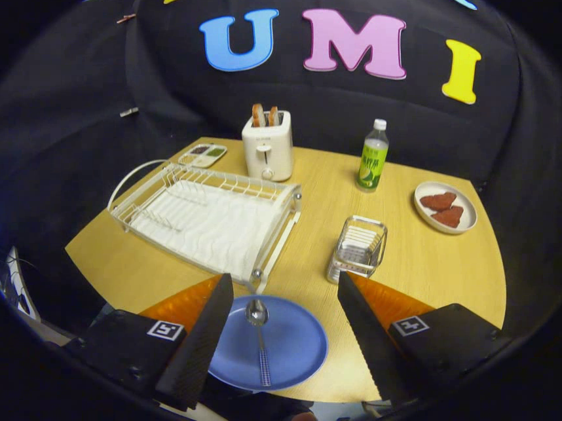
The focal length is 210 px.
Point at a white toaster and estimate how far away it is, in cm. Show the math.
Position in the image: (268, 140)
Endpoints: (243, 147), (292, 145)
Span in the image = sqrt((292 - 243)**2 + (147 - 145)**2) = 49 px
Actual span ~ 11.9 cm
Distance from the camera = focal length * actual span / span in the image = 210 * 11.9 / 49 = 51.0 cm
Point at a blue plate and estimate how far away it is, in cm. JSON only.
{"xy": [294, 331], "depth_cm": 24.6}
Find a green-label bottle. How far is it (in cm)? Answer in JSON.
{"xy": [375, 148], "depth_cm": 45.3}
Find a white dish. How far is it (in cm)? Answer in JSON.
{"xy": [430, 187], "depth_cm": 50.9}
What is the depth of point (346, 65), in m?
0.55
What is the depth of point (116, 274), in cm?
31.5
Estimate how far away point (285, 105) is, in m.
0.71
